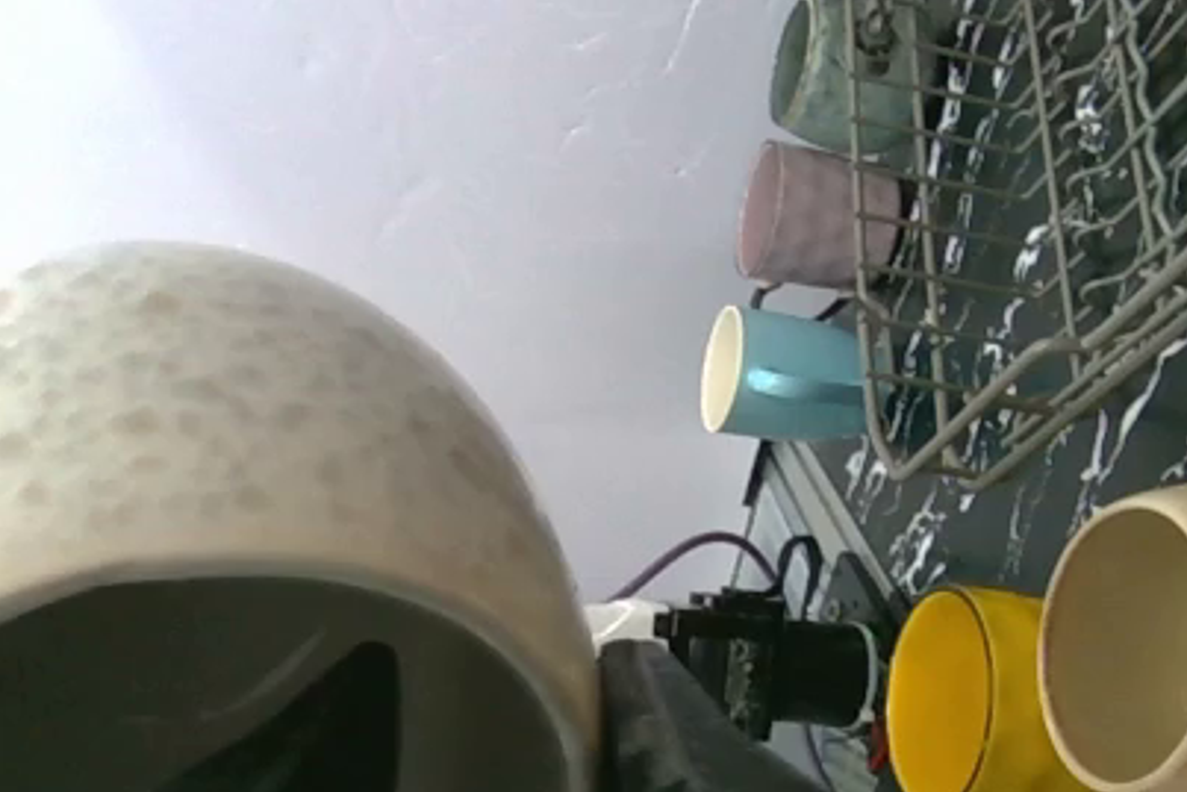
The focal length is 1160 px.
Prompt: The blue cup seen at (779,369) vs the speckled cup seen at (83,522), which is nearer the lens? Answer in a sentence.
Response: Between the blue cup seen at (779,369) and the speckled cup seen at (83,522), the one that comes first in depth is the speckled cup.

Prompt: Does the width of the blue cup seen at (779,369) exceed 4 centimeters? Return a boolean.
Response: True

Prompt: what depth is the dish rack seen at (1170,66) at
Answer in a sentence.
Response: From the lens, the dish rack seen at (1170,66) is about 476 millimeters away.

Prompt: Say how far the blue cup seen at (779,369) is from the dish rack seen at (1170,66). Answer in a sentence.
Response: The 3D distance between the blue cup seen at (779,369) and the dish rack seen at (1170,66) comes to 267 millimeters.

